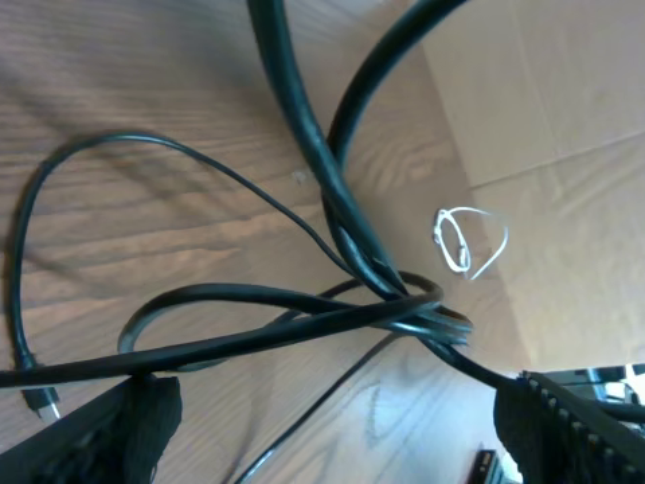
depth to the spot at [61, 139] - 10.0 in
the spot at [153, 234] camera distance - 11.3 in
farthest of the spot at [113, 22] and the spot at [550, 231] - the spot at [550, 231]
depth offset the spot at [346, 82] relative to the spot at [136, 239] - 11.1 in
